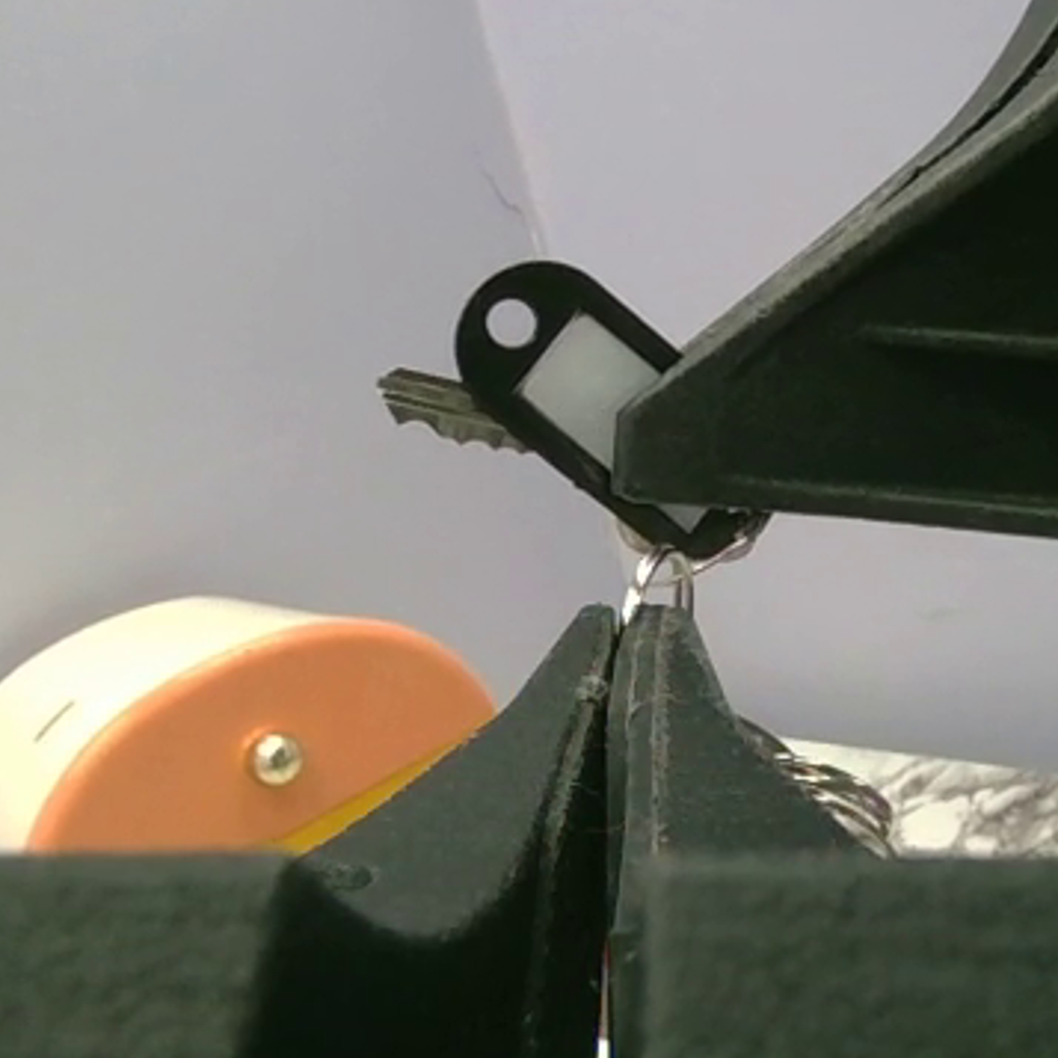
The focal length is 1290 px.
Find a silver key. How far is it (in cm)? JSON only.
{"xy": [428, 398], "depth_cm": 16.5}
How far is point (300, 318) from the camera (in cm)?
77.4
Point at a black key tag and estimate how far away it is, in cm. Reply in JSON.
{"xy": [558, 348], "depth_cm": 16.6}
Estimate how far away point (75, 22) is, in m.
0.669
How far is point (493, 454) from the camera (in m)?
0.890
